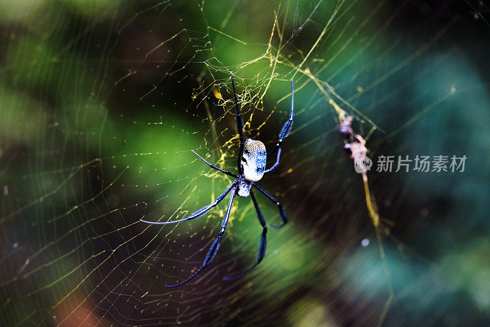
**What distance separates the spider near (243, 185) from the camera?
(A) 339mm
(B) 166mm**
B

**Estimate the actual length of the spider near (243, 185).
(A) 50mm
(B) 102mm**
B

